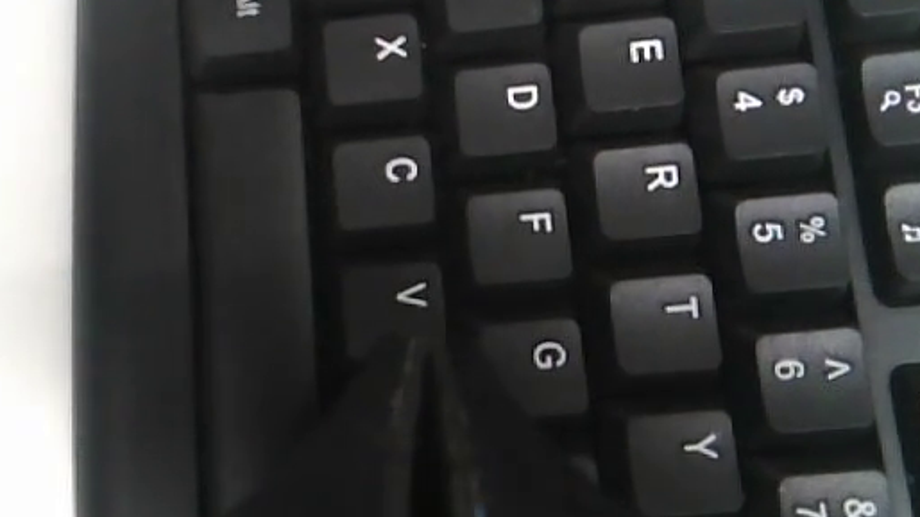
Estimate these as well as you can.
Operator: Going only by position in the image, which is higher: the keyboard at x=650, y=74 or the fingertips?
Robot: In the image, the keyboard at x=650, y=74 appears higher than the fingertips.
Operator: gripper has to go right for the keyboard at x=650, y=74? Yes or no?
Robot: yes
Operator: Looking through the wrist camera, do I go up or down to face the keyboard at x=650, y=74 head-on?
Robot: Direction: up.
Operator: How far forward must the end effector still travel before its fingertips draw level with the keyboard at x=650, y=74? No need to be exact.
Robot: Roughly 27 millimeters ahead of the tips.
